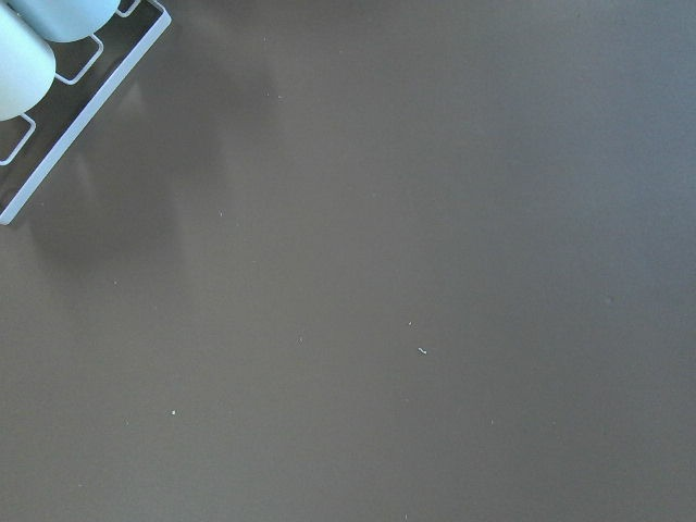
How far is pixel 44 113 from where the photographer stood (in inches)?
16.89

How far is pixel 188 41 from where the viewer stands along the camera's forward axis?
436 mm

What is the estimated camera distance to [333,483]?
0.405 m

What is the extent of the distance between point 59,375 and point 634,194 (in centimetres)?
49.8

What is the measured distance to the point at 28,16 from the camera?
0.330 meters

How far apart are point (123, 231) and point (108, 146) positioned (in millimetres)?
74

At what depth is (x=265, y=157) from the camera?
0.427 meters

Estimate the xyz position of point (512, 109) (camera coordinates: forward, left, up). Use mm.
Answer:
(426, -138, 130)

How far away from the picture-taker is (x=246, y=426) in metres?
0.410

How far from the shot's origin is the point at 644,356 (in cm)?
40.9

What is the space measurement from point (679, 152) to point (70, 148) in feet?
1.684

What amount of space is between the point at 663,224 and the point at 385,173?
0.234 meters

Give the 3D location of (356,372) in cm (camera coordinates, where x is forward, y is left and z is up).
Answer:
(41.2, -0.6, -8.8)

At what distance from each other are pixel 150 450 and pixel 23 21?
326 millimetres

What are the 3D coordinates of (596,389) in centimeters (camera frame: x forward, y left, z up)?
(40.8, -20.0, -10.2)

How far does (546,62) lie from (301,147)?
8.65 inches

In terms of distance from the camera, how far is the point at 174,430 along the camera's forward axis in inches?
16.16

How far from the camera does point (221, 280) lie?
419mm
